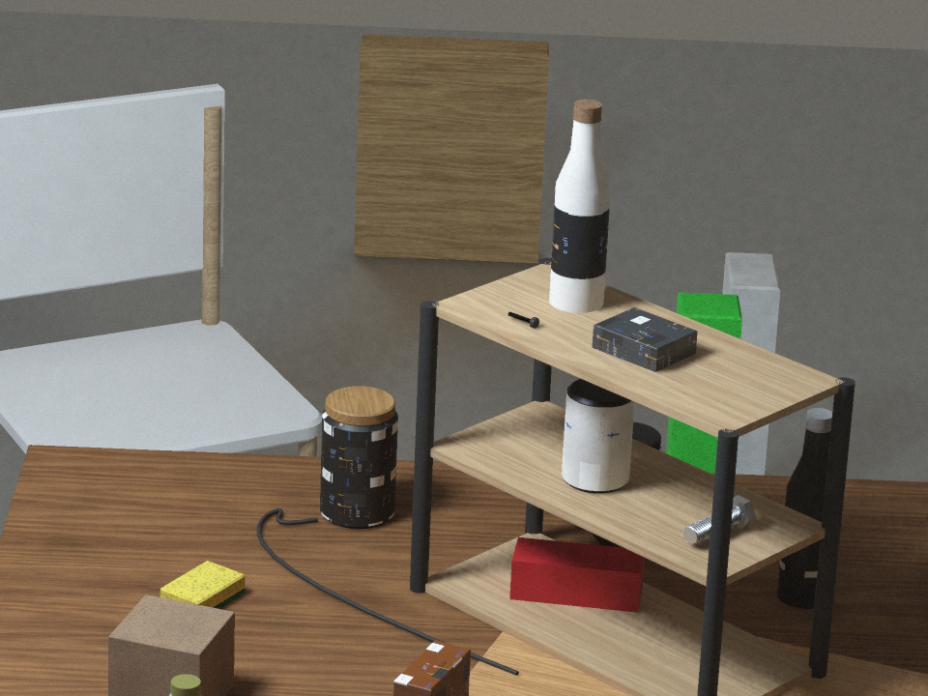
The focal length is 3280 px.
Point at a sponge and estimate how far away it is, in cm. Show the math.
Location: (206, 586)
Edges: (177, 578), (244, 590)
Apparent size = √((244 − 177)² + (590 − 578)²) = 68 px
Actual size ≈ 7.6 cm
Distance = focal length × actual size / apparent size = 3280 × 7.6 / 68 = 366.6 cm
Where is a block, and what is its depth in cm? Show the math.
Location: (576, 574)
Edges: (512, 568), (641, 581)
Apparent size = √((641 − 512)² + (581 − 568)²) = 130 px
Actual size ≈ 14.6 cm
Distance = focal length × actual size / apparent size = 3280 × 14.6 / 130 = 368.4 cm
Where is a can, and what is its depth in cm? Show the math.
Location: (596, 438)
Edges: (594, 492), (601, 388)
Apparent size = √((601 − 594)² + (492 − 388)²) = 104 px
Actual size ≈ 11.5 cm
Distance = focal length × actual size / apparent size = 3280 × 11.5 / 104 = 362.7 cm
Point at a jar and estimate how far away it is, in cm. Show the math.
Location: (359, 457)
Edges: (356, 528), (361, 386)
Apparent size = √((361 − 356)² + (528 − 386)²) = 142 px
Actual size ≈ 16.7 cm
Distance = focal length × actual size / apparent size = 3280 × 16.7 / 142 = 385.7 cm
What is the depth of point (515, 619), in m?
3.648
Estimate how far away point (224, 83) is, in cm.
754.1
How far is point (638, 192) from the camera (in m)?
7.015
